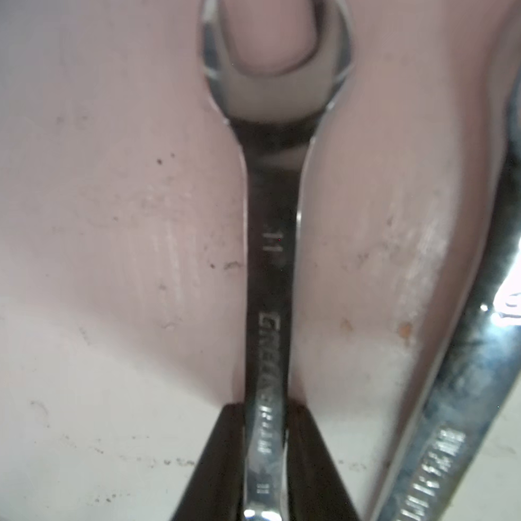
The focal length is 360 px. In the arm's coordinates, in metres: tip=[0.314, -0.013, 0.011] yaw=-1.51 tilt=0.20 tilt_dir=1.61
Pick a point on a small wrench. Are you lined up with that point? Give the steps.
Small wrench: pixel (271, 108)
Spot straight below the gripper: (263, 426)
Offset right in the picture ≈ 0.002 m
Offset up in the picture ≈ 0.077 m
Picture right, in the arm's axes = (cos(yaw), sin(yaw)) = (cos(-1.51), sin(-1.51)) = (0.061, -0.998)
Picture up, in the arm's axes = (-sin(yaw), cos(yaw)) = (0.998, 0.061)
Move = offset right * picture right + offset up * picture up = 0.002 * (0.061, -0.998) + 0.077 * (0.998, 0.061) = (0.077, 0.003) m
Target = tip + move = (0.314, -0.013) + (0.077, 0.003) = (0.391, -0.010) m
Length of the move = sqrt(0.077^2 + 0.003^2) = 0.077 m
Lined up (within 0.02 m)? 0.077 >= 0.02, so no
